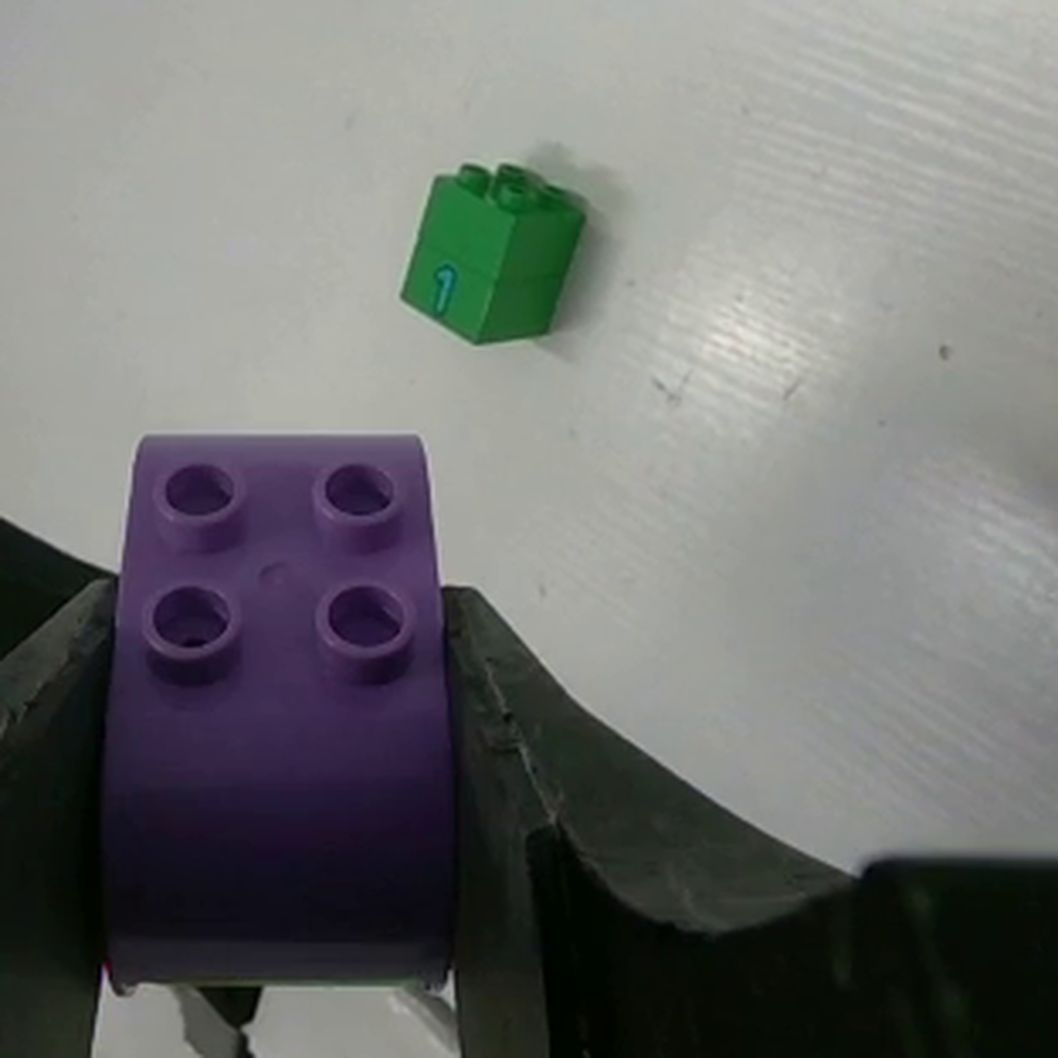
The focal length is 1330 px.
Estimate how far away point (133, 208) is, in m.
0.528
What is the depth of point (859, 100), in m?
0.308
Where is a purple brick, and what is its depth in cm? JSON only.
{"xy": [276, 717], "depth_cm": 12.4}
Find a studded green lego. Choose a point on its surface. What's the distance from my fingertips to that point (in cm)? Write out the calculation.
Where the fingertips would meet: at (288, 612), depth ≈ 14.9 cm
Studded green lego: at (500, 232), depth ≈ 35.4 cm
Forward = object depth − fingertip depth = 35.4 − 14.9 = 20.5 cm
Right of the fingertips ≈ 4.9 cm
Down from the fingertips ≈ -7.6 cm
Distance = √(forward² + right² + down²) = √(20.5² + 4.9² + (-7.6)²) = 22.4 cm
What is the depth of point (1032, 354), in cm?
28.9
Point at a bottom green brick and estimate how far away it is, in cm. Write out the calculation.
Position in the image: (486, 310)
Edges: (403, 281), (555, 315)
Size in pixels = √((555 − 403)² + (315 − 281)²) = 156 px
True size ≈ 4.4 cm
Distance = focal length × true size ÷ size in pixels = 1330 × 4.4 ÷ 156 = 37.5 cm
